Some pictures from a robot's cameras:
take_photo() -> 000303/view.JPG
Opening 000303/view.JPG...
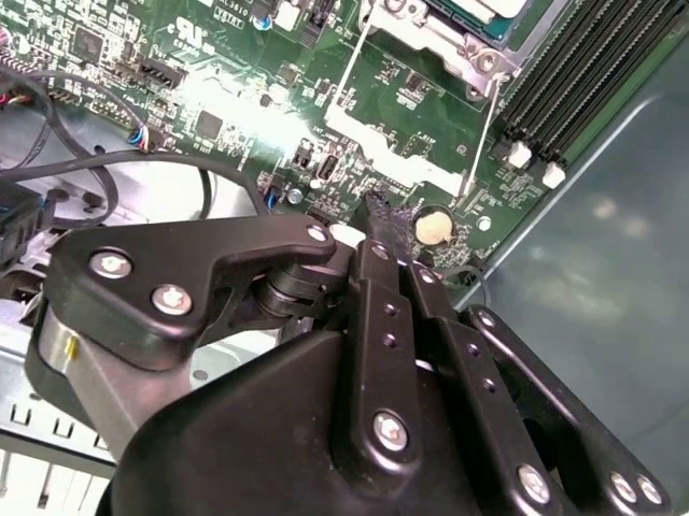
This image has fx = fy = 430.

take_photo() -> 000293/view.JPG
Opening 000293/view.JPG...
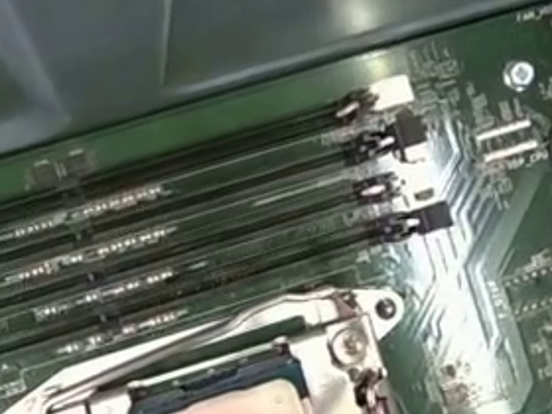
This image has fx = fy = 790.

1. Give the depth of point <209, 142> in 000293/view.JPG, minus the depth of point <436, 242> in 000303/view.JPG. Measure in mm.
-38 mm
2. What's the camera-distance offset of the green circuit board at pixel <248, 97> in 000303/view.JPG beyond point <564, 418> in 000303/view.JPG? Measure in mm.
around 100 mm
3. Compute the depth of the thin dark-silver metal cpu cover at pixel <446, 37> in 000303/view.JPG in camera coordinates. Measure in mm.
around 174 mm
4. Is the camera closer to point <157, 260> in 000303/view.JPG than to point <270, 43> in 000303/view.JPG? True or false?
true
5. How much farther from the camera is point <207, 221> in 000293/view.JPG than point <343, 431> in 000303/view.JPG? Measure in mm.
128 mm
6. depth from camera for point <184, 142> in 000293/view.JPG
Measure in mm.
around 190 mm
